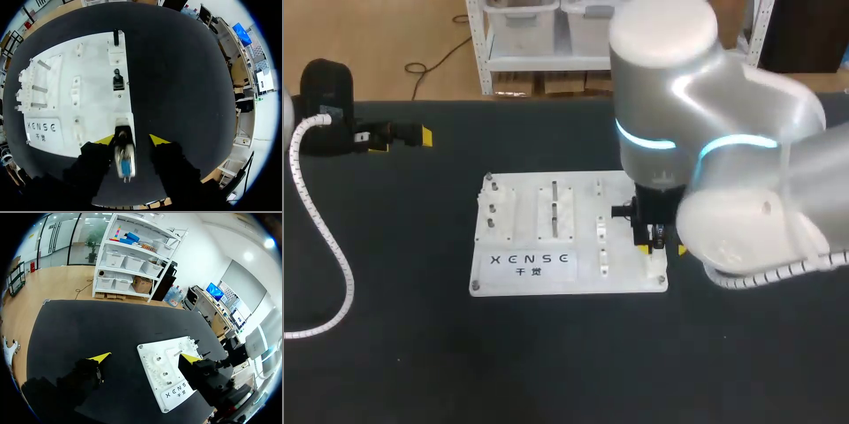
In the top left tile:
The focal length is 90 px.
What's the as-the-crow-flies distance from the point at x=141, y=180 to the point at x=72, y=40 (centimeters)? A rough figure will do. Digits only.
35

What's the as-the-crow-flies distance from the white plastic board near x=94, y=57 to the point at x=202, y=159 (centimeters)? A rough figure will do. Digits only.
36

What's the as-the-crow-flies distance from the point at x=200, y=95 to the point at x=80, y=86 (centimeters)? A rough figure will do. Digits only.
26

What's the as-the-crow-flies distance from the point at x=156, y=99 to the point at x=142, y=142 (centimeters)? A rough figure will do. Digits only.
8

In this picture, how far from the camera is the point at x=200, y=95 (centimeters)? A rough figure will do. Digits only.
19

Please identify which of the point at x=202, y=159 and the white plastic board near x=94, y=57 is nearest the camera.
white plastic board near x=94, y=57

